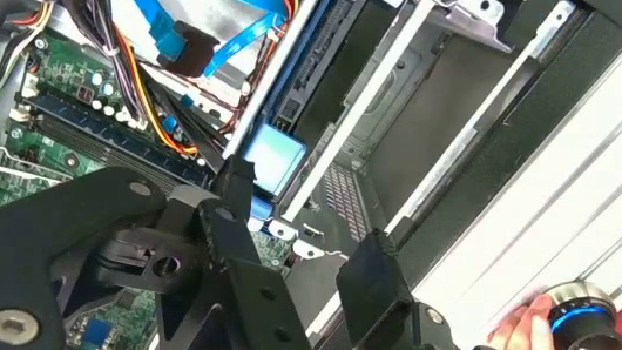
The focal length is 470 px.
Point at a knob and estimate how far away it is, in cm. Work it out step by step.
Position in the image: (582, 323)
Opposite edges: (552, 333), (615, 318)
Size in the image = √((615 - 552)² + (333 - 318)²) = 65 px
True size ≈ 5.2 cm
Distance from the camera = focal length · true size / size in the image = 470 · 5.2 / 65 = 37.6 cm
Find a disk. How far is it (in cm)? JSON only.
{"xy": [277, 159], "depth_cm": 20.4}
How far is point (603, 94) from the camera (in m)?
0.334
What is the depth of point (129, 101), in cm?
28.9
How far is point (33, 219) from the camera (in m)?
0.080
